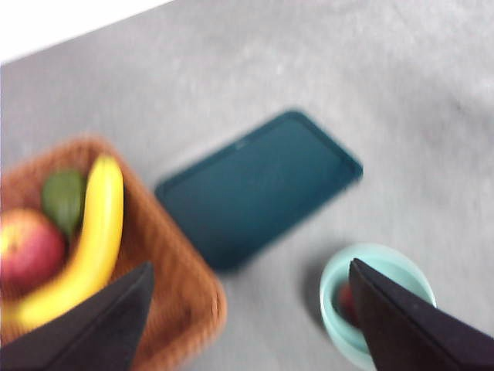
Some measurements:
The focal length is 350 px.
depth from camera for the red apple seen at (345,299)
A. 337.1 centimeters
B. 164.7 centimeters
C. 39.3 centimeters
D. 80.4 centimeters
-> C. 39.3 centimeters
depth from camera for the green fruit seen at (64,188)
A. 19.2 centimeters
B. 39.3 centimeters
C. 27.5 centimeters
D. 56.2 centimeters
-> B. 39.3 centimeters
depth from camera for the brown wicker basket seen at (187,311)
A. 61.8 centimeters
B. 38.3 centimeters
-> B. 38.3 centimeters
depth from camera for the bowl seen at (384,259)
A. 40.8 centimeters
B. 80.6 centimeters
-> A. 40.8 centimeters
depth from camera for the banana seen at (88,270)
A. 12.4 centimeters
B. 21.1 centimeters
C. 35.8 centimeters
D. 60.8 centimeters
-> C. 35.8 centimeters
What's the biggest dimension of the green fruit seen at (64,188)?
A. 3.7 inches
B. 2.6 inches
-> B. 2.6 inches
